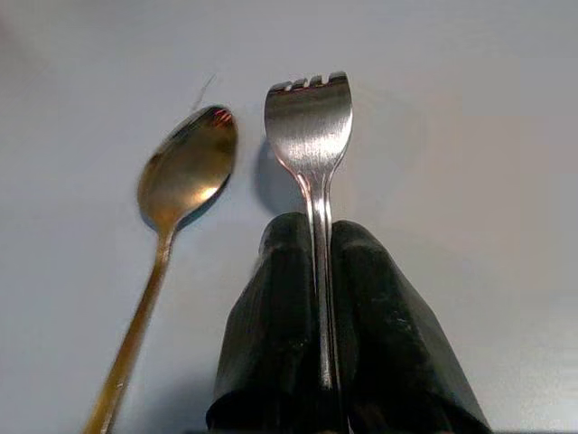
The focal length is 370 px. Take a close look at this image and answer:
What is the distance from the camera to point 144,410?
0.323 ft

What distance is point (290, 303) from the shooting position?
0.212 feet

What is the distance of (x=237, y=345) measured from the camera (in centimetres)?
6.3

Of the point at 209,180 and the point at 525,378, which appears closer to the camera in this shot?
the point at 525,378

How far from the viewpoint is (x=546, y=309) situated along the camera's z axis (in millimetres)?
96

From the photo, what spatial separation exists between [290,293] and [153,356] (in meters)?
0.063

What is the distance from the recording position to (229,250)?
0.124 m

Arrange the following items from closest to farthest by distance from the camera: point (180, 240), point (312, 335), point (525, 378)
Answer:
point (312, 335)
point (525, 378)
point (180, 240)

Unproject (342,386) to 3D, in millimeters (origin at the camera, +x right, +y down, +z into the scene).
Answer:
(9, 31, 65)

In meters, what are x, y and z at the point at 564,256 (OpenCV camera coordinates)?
(0.077, 0.012, 0.102)

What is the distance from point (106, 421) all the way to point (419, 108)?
0.143 meters

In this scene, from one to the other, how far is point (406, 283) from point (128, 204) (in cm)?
11.4

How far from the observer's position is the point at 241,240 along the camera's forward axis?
0.411ft

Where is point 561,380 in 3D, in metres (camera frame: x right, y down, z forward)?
(0.065, 0.040, 0.088)

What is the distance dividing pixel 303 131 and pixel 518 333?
0.265 feet

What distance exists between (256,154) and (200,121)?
1.02 inches

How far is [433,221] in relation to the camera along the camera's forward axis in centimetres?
11.6

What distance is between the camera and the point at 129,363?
0.106 m

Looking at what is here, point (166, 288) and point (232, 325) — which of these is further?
point (166, 288)

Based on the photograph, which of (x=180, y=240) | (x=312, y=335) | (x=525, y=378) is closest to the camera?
(x=312, y=335)

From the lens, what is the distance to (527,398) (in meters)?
0.087

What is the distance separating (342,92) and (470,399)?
0.295 feet
